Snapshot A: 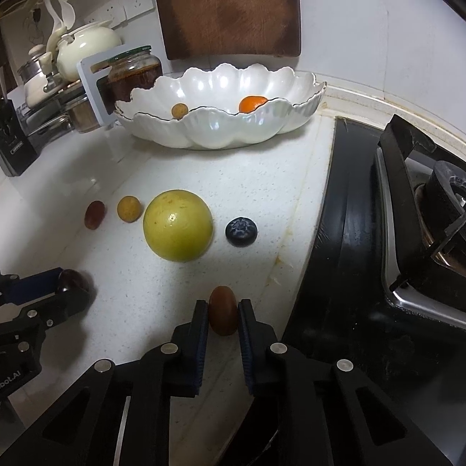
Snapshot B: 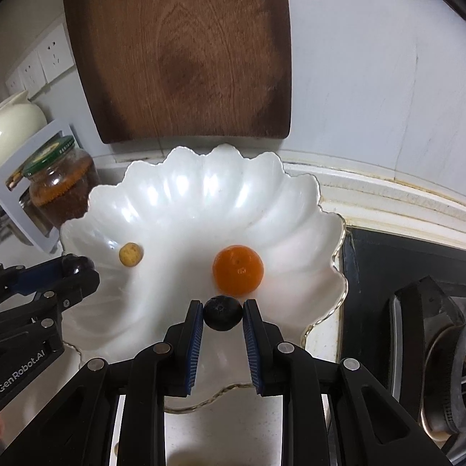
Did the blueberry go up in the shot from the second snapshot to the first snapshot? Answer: yes
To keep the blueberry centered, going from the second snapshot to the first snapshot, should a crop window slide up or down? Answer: up
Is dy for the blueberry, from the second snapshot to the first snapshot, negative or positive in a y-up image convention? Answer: positive
